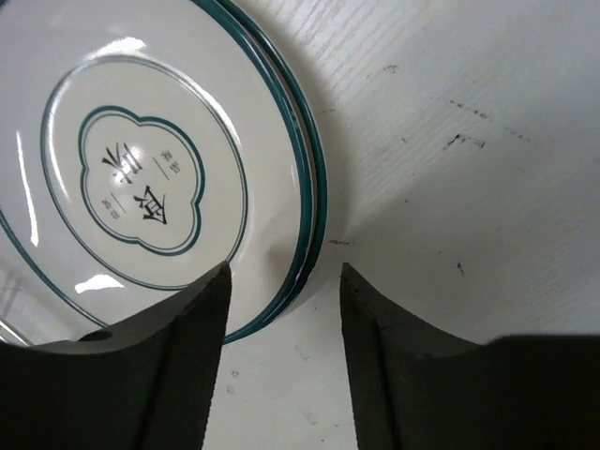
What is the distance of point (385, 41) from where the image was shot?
0.449ft

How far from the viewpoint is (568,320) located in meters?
0.153

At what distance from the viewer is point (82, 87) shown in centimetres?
17.4

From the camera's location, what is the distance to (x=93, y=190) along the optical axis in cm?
19.7

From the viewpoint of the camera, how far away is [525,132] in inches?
5.28

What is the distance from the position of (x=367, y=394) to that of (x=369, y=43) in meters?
0.122

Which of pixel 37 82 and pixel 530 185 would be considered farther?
pixel 37 82

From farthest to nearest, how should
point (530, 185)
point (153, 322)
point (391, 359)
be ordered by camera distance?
point (530, 185) > point (153, 322) > point (391, 359)

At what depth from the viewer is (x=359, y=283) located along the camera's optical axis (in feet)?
0.392

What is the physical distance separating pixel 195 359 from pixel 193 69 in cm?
11.8

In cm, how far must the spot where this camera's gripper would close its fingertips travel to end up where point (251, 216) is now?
3.7

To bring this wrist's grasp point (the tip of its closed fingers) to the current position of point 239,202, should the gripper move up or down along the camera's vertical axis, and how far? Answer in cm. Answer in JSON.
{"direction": "up", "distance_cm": 3.0}

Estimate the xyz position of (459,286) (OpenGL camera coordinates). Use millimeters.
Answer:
(71, -25, -162)

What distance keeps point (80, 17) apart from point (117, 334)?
0.511ft

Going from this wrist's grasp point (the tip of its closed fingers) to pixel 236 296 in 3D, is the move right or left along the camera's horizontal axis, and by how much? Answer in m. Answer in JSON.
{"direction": "left", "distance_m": 0.028}

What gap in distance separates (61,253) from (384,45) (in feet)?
0.730

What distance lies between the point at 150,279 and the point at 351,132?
14.4 centimetres

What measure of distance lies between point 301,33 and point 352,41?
0.021m

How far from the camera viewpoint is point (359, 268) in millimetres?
173

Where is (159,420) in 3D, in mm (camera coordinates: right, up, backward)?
(-29, -39, -75)

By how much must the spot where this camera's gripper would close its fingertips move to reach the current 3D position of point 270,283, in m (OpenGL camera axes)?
(-0.009, -0.011, -0.039)

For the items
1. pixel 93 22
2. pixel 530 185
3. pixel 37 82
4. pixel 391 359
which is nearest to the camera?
pixel 391 359

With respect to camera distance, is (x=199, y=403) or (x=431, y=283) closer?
(x=199, y=403)

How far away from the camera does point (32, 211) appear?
21.7cm

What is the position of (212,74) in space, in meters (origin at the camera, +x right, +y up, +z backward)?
(-0.037, 0.066, -0.153)

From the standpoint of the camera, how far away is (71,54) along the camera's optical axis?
0.553 feet
